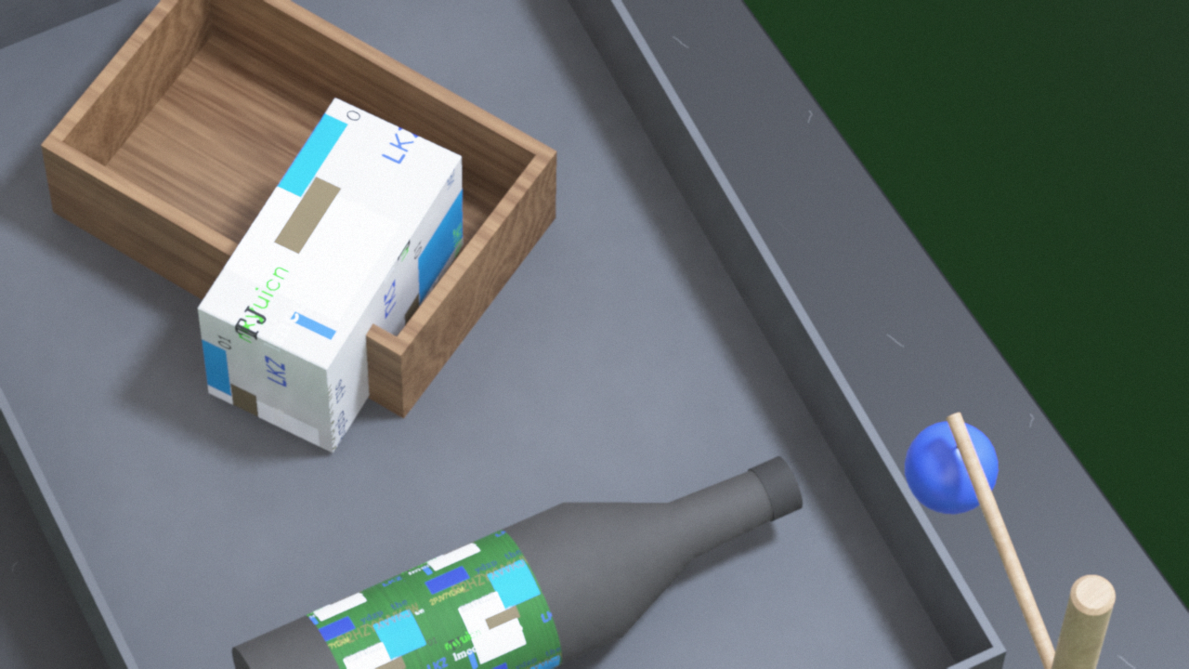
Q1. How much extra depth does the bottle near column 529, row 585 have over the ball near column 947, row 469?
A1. 36 cm more distance.

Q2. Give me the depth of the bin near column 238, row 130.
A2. The camera is 246 cm from the bin near column 238, row 130.

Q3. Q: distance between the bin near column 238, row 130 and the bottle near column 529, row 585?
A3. About 36 cm, straight-line.

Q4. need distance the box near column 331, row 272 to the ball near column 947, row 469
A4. The distance is about 52 cm.

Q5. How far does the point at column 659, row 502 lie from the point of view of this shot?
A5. Around 235 cm.

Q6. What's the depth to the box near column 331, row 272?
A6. It's 230 cm away.

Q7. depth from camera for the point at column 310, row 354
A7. The point at column 310, row 354 sits about 228 cm away.

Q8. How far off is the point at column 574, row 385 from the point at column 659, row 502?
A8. About 8 cm.

